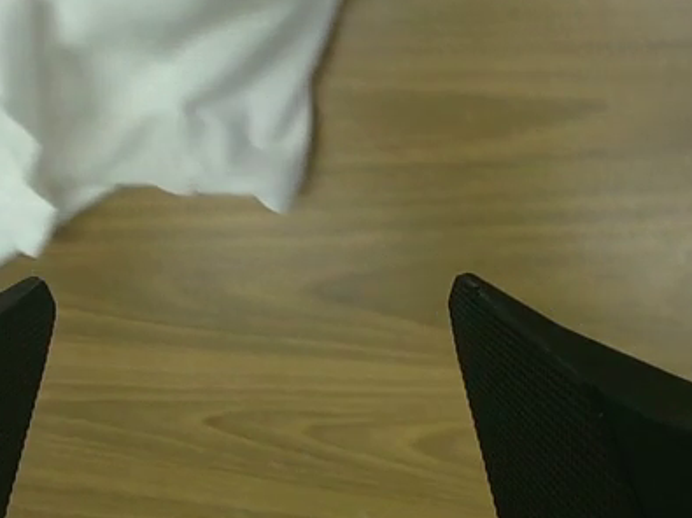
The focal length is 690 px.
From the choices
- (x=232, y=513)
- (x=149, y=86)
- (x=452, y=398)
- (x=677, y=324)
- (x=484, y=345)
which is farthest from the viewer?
(x=232, y=513)

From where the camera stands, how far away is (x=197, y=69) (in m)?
0.214

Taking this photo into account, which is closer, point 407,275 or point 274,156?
point 274,156

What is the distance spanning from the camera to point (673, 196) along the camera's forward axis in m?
0.236

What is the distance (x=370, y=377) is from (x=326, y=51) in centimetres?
12.9

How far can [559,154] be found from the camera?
23.7cm

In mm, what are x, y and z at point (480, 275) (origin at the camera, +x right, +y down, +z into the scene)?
(48, 6, 258)

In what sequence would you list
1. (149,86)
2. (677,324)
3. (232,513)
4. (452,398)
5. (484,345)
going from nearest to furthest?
(484,345) < (149,86) < (677,324) < (452,398) < (232,513)

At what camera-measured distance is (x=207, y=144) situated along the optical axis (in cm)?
23.2

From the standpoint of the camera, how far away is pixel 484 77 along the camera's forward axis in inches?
9.14

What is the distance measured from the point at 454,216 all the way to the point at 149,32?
0.403 ft

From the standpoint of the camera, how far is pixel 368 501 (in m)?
0.304

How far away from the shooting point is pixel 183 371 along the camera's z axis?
0.298 m

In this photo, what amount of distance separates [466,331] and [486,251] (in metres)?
0.116

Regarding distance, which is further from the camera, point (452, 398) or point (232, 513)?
point (232, 513)

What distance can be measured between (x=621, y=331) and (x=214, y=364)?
6.25 inches

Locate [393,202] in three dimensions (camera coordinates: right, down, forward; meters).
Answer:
(0.017, -0.021, 0.254)

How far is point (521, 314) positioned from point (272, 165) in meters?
0.135

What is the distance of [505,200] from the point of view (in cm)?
24.6

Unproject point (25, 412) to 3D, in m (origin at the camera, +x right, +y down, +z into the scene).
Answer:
(-0.062, 0.030, 0.131)

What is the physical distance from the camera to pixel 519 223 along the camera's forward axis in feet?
0.814

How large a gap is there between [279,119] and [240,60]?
0.093 ft

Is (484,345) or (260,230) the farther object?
(260,230)
